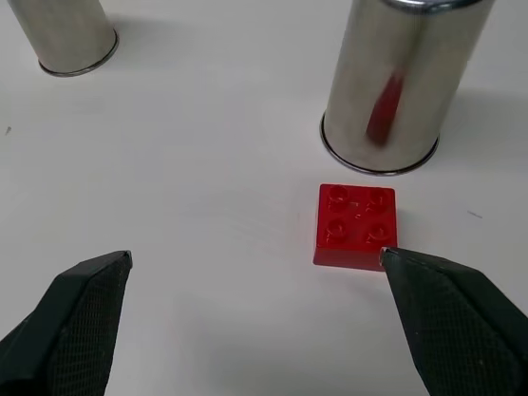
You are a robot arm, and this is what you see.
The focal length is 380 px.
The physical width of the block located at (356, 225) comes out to three centimetres.
